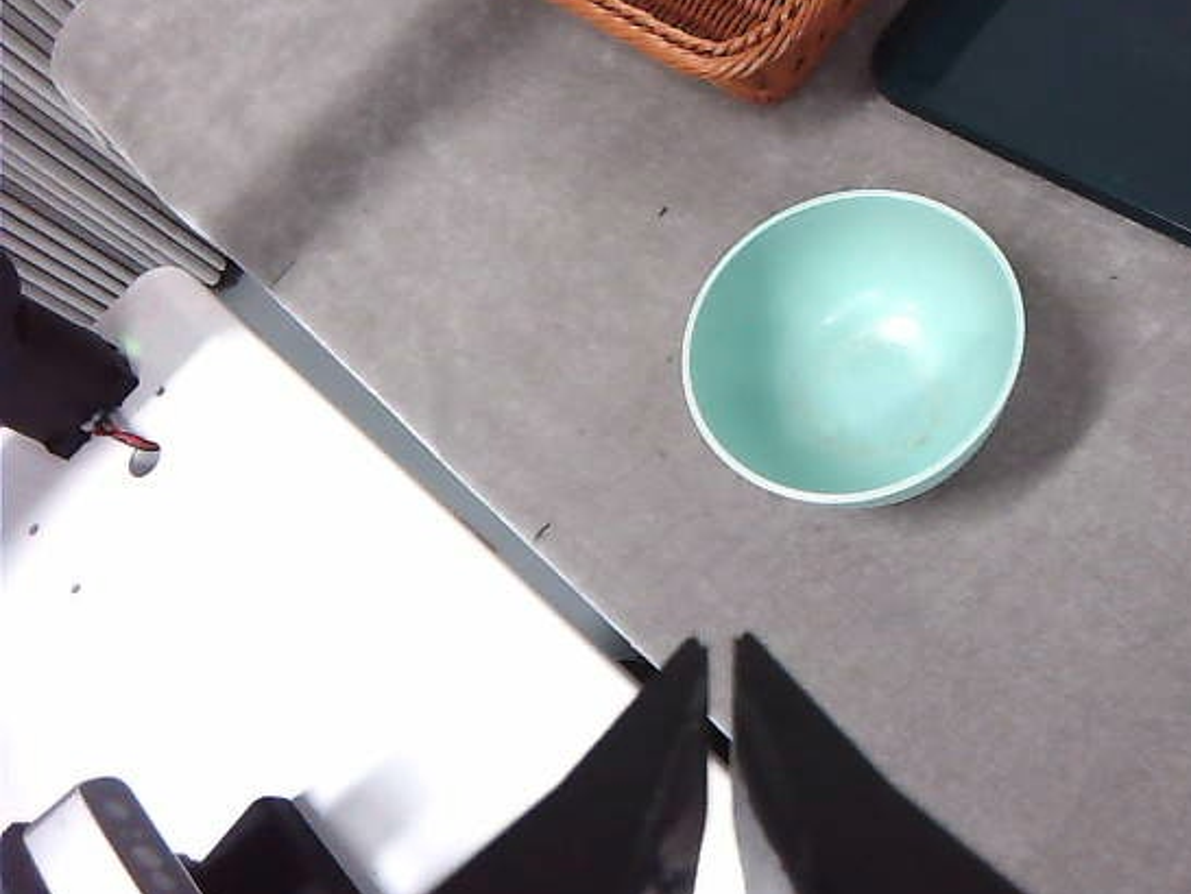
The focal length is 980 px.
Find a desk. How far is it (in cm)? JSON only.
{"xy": [1135, 635], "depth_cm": 32.8}
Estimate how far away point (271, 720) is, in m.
0.416
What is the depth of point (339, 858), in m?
0.384
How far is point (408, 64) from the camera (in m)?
0.540
